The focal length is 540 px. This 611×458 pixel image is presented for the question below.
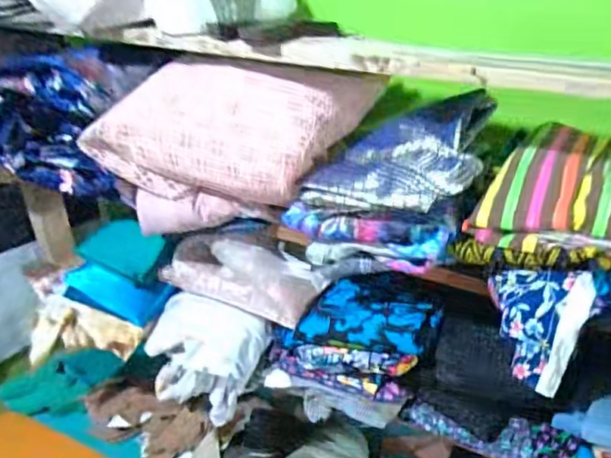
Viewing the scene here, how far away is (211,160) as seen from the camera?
681 mm

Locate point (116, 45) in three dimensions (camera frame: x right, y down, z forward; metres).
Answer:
(-0.266, -0.261, 0.860)

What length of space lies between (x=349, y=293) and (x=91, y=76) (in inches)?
18.16

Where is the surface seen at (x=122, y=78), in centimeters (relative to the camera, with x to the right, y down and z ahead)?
(-25.5, -20.9, 84.0)

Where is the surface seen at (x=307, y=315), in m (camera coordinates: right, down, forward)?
(0.005, 0.119, 0.733)

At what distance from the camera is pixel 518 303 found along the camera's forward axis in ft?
1.671

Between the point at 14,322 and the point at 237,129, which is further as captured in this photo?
the point at 14,322

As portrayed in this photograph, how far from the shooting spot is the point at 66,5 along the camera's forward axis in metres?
0.780

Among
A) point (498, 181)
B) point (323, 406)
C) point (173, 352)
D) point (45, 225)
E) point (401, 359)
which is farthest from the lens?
point (45, 225)

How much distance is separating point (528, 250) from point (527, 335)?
0.274 feet

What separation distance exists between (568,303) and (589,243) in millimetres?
62

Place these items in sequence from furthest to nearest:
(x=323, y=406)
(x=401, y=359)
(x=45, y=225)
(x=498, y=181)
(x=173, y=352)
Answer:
(x=45, y=225)
(x=173, y=352)
(x=323, y=406)
(x=401, y=359)
(x=498, y=181)

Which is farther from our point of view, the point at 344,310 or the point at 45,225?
the point at 45,225

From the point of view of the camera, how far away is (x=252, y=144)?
0.656 metres

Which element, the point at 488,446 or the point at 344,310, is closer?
the point at 488,446

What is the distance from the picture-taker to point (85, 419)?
3.582ft

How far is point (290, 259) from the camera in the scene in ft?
2.584

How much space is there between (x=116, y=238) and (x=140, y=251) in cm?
5.1

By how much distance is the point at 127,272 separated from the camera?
2.898 ft

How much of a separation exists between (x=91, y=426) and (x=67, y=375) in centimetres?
17.3

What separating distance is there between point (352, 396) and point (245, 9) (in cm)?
54.8

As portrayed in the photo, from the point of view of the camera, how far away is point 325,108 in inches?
27.25

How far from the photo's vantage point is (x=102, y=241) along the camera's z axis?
0.914 meters
